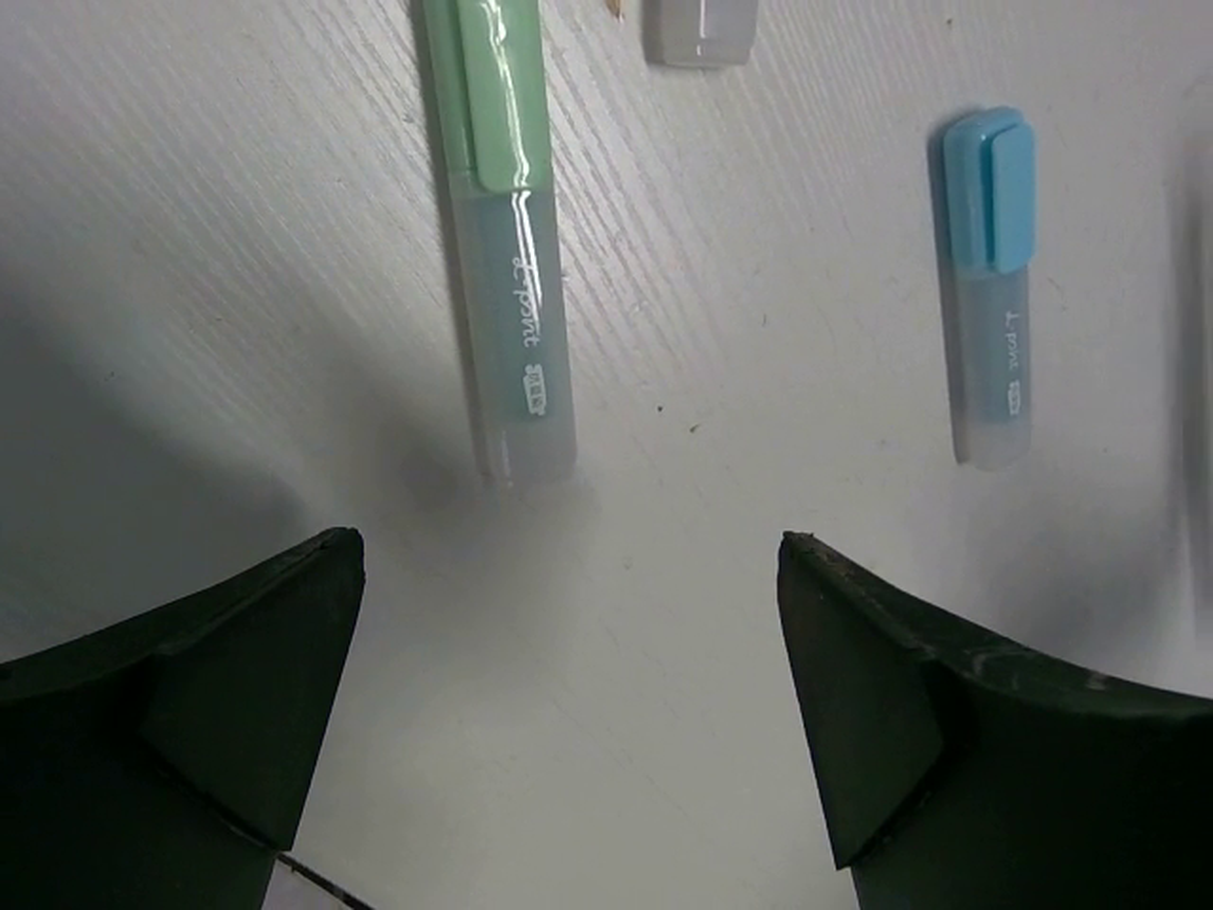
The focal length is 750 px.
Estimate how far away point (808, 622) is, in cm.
12.6
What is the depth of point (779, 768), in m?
0.292
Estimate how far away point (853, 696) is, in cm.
10.4
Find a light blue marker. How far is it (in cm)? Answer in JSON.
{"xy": [990, 285], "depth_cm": 22.7}
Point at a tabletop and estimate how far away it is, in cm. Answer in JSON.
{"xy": [759, 228], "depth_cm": 20.3}
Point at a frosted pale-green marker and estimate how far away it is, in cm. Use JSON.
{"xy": [503, 249], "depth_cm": 16.5}
